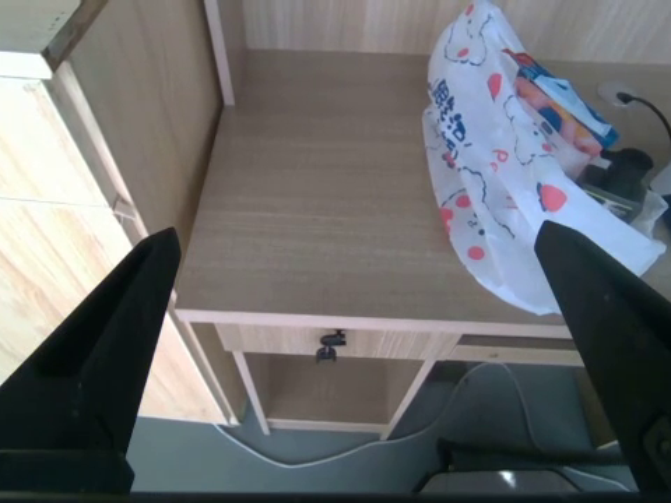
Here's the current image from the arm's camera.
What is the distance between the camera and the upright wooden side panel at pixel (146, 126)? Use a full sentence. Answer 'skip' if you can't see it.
In camera coordinates, the upright wooden side panel at pixel (146, 126) has a depth of 44.4 cm.
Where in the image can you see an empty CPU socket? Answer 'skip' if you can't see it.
skip
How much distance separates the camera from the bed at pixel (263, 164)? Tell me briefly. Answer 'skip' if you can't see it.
skip
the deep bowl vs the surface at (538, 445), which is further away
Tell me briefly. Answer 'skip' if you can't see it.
skip
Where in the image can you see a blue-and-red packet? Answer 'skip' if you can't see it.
(559, 113)
